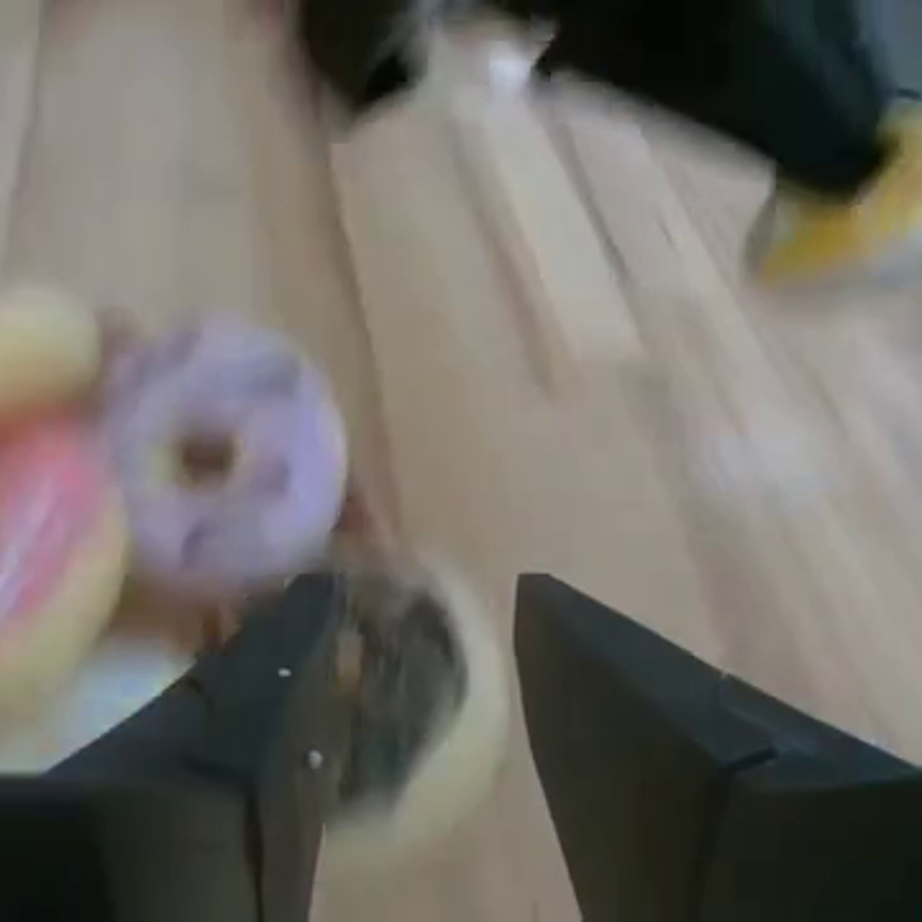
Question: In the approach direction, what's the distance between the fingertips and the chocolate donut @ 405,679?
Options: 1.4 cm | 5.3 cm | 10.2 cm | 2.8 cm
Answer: 5.3 cm

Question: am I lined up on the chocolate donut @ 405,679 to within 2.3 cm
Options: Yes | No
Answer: No

